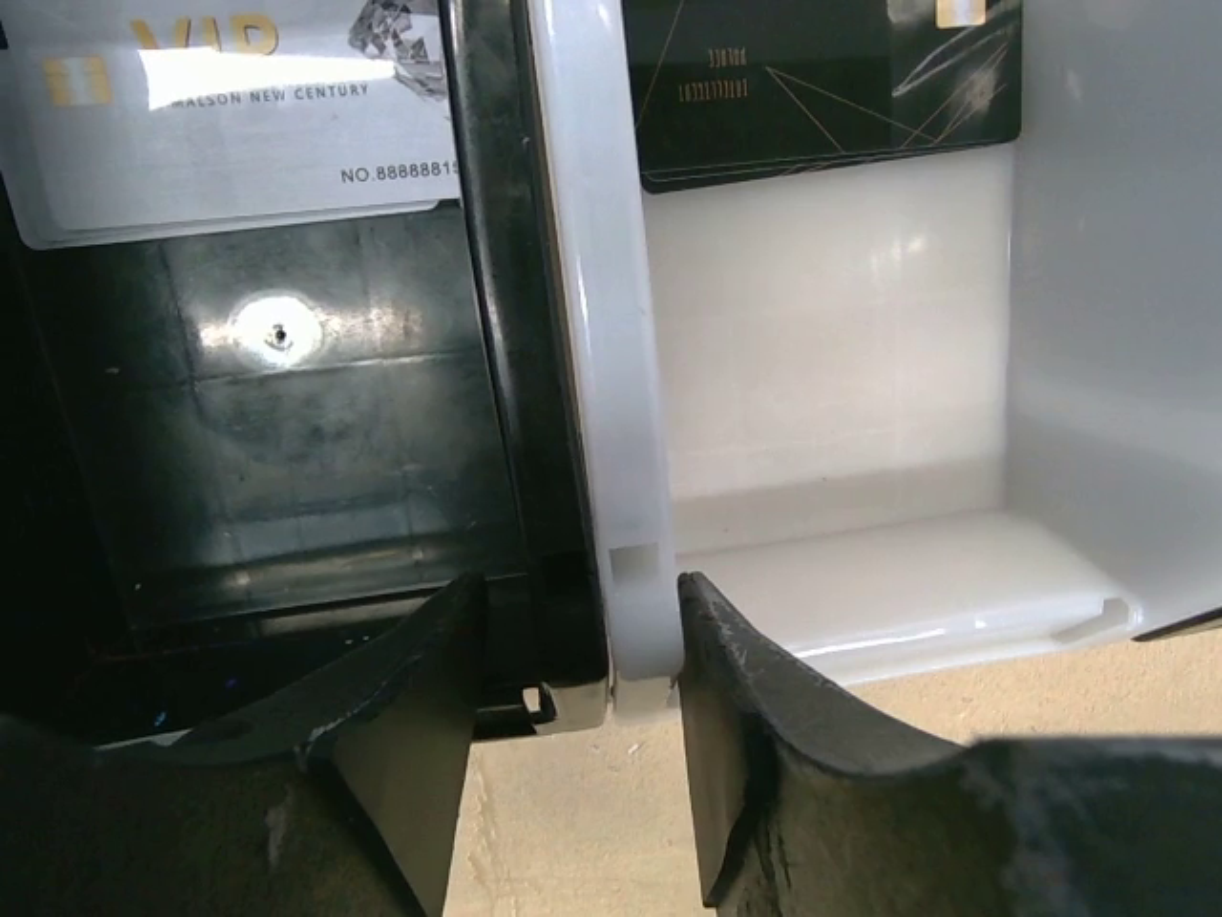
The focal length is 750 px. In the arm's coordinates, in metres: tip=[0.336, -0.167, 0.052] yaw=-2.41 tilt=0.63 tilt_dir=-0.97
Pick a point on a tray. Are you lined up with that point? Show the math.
Tray: pixel (592, 287)
Going straight down, the gripper lands at: (579, 589)
Offset right in the picture ~ 0.000 m
Offset up in the picture ~ 0.057 m
Picture right, in the arm's axes = (cos(yaw), sin(yaw)) = (cos(-2.41), sin(-2.41)) = (-0.744, -0.668)
Picture up, in the arm's axes = (-sin(yaw), cos(yaw)) = (0.668, -0.744)
Move = offset right * picture right + offset up * picture up = 0.000 * (-0.744, -0.668) + 0.057 * (0.668, -0.744) = (0.038, -0.042) m
Goal = tip + move = (0.336, -0.167) + (0.038, -0.042) = (0.374, -0.209) m
Length of the move = sqrt(0.038**2 + (-0.042)**2) = 0.057 m
Lined up (within 0.02 m)? 0.057 >= 0.02, so no
